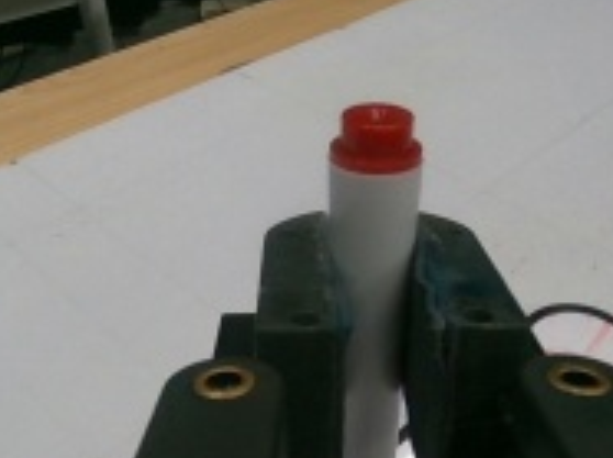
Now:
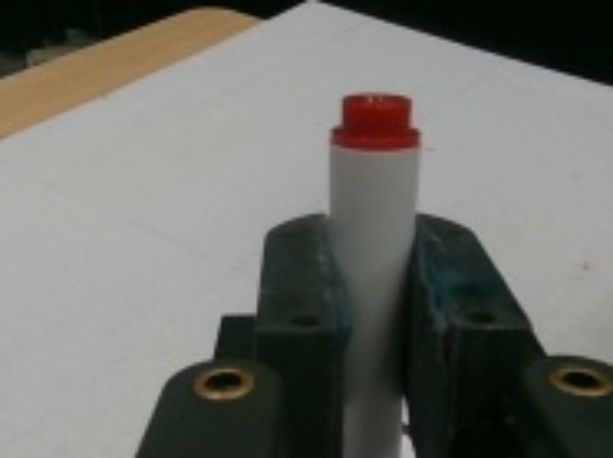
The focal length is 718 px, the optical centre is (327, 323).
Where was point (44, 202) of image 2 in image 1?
[300, 121]
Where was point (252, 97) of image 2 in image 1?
[482, 36]
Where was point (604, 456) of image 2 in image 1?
on the gripper
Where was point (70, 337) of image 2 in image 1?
hidden
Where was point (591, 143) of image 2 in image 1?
out of view
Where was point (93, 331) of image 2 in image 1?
hidden
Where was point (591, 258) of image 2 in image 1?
out of view
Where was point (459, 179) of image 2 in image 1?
out of view
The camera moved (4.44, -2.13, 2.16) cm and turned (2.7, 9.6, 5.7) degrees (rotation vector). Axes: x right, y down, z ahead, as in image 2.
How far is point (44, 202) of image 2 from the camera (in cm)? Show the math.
Same point in image 1: (300, 121)
Lens distortion: small
Corrected for the turn = (300, 121) rotated by (-2.7, -9.6, -5.7) degrees = (160, 163)
Parallax in x = 160 − 44 = 116 px
Pixels from centre = 160 − 327 = -167 px
Depth = (focal length × move right − pixels from centre × move ahead) ÷ parallax = (718 × 4.44 − (-167) × 2.16) ÷ 116 = (3187.92 − (-360.72)) ÷ 116 = 3548.64 ÷ 116 = 30.6 cm
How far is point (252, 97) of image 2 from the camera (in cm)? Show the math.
Same point in image 1: (482, 36)
Lens distortion: small
Corrected for the turn = (482, 36) rotated by (-2.7, -9.6, -5.7) degrees = (332, 72)
Parallax in x = 332 − 252 = 80 px
Pixels from centre = 332 − 327 = 5 px
Depth = (focal length × move right − pixels from centre × move ahead) ÷ parallax = (718 × 4.44 − 5 × 2.16) ÷ 80 = (3187.92 − 10.8) ÷ 80 = 3177.12 ÷ 80 = 39.7 cm
